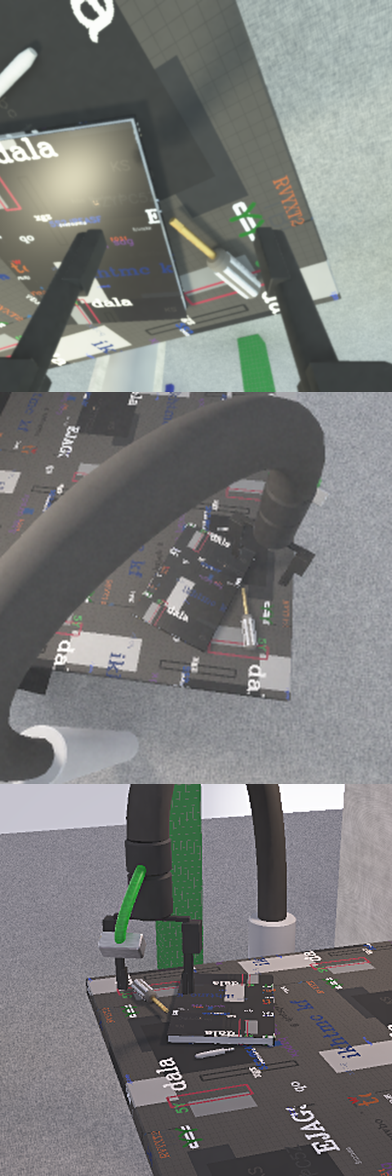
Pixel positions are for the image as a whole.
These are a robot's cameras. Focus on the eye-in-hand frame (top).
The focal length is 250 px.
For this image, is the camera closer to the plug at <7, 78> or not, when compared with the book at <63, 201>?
yes
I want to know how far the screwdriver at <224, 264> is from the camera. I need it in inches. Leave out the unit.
8.0
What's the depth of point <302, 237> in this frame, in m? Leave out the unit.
0.210
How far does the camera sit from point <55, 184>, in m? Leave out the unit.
0.163
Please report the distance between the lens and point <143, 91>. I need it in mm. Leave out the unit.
142
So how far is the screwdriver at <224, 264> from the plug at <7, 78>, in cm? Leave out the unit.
18.6
